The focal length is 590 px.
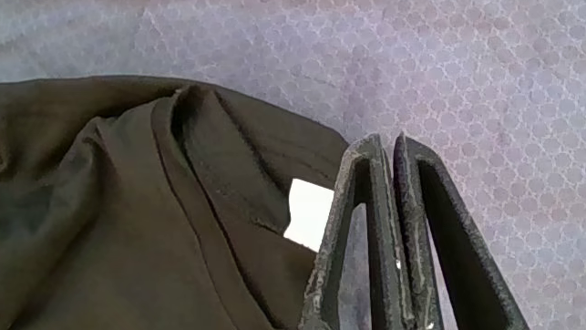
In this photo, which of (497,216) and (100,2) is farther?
(100,2)

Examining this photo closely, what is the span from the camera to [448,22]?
266 millimetres

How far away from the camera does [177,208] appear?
27.2cm

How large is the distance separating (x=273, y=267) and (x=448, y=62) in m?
0.12

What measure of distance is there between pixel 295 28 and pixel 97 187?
12.5cm

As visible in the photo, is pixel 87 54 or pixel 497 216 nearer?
pixel 497 216

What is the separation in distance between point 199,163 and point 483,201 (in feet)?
0.42

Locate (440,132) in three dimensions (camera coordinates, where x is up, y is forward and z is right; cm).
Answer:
(1.5, 26.6, 6.8)

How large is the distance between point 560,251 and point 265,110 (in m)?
0.15

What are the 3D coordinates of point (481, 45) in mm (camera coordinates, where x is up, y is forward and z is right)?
(55, 261, 86)

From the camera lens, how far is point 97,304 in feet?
0.94

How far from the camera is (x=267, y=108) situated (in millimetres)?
279

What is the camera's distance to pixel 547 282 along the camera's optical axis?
246 millimetres

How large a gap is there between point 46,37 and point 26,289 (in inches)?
5.69

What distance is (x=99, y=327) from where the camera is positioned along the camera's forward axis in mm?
284

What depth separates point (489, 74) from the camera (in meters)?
0.26

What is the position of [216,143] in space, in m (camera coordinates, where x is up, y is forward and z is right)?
(0.010, 0.272, -0.035)

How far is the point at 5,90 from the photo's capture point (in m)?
0.33

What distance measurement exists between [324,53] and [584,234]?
0.478 feet

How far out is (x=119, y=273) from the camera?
28.2 centimetres

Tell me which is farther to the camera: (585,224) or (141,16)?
(141,16)
